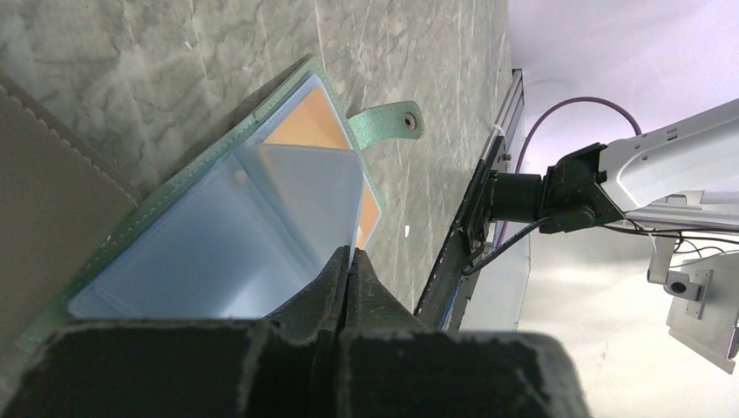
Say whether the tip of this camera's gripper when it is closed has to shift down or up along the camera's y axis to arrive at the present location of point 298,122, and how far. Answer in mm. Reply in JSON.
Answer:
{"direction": "up", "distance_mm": 60}

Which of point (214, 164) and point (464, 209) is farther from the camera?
point (464, 209)

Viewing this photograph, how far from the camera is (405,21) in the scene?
0.891 feet

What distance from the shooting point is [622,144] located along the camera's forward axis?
15.34 inches

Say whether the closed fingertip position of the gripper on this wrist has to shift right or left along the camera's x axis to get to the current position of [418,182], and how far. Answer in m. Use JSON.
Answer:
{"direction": "right", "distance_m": 0.048}

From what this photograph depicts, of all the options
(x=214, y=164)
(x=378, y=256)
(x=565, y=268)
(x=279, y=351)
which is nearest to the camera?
(x=279, y=351)

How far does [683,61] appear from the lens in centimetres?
53.5

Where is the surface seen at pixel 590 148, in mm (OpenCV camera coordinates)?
(252, -71, 423)

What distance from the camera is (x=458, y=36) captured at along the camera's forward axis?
14.56 inches

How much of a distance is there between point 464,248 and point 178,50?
367 millimetres

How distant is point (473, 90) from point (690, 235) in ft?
1.94

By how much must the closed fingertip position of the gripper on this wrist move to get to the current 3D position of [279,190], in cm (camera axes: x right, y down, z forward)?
(-3.4, -2.7, 2.1)

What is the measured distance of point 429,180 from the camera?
13.25 inches

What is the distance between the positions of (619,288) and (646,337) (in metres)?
0.27

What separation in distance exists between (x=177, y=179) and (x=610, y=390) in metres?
1.96

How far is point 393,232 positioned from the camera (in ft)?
0.93

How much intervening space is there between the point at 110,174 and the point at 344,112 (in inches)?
5.49

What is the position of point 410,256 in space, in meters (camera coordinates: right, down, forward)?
(0.034, 0.037, 0.313)

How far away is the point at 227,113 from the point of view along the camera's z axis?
0.489 ft

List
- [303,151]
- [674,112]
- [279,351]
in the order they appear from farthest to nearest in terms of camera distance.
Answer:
[674,112]
[303,151]
[279,351]

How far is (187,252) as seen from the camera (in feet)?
0.45

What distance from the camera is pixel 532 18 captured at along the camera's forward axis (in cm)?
58.2

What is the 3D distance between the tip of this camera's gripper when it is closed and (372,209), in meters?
0.11

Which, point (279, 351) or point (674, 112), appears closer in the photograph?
point (279, 351)

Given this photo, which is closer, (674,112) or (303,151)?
(303,151)

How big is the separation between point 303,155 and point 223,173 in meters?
0.04

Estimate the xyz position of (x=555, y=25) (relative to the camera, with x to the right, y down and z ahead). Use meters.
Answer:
(0.289, -0.287, 0.575)
